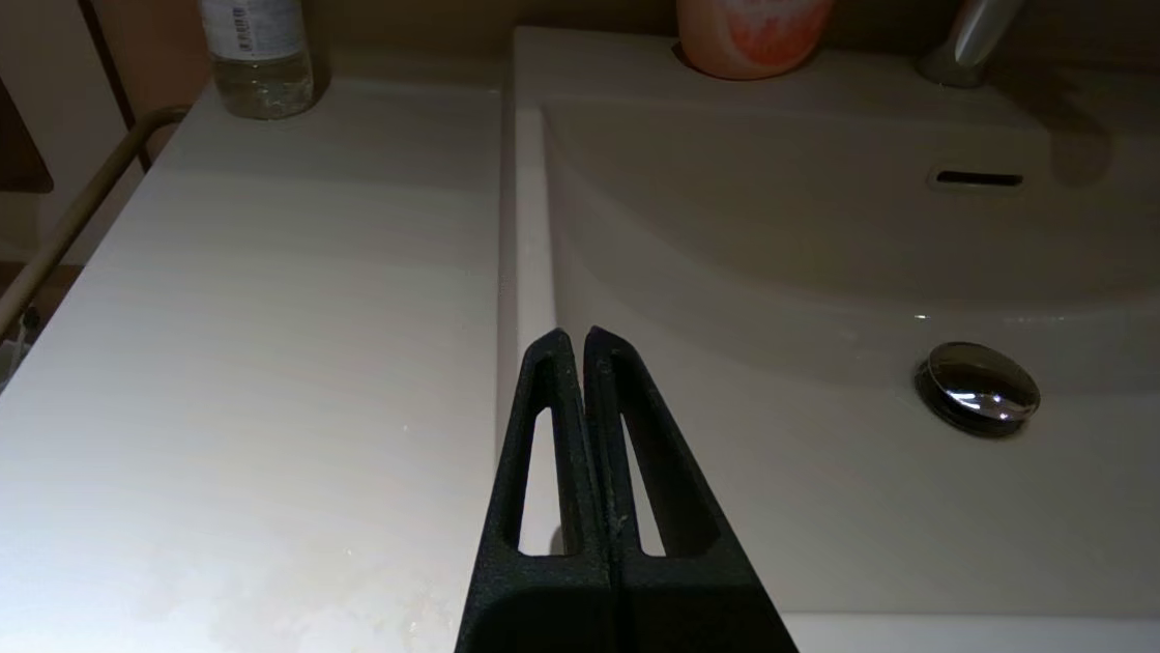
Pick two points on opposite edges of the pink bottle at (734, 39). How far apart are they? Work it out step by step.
Physical size ≈ 9.1 cm
Endpoints: (680, 39), (818, 39)
Apparent size = 818 - 680 = 138 px
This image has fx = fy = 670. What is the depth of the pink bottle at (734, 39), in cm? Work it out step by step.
Depth = focal length × physical size / apparent size = 670 × 9.1 / 138 = 44.2 cm
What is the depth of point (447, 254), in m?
0.386
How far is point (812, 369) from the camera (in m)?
0.438
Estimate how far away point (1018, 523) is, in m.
0.366
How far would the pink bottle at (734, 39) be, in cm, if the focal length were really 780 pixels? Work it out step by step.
Depth = focal length × physical size / apparent size = 780 × 9.1 / 138 = 51.4 cm
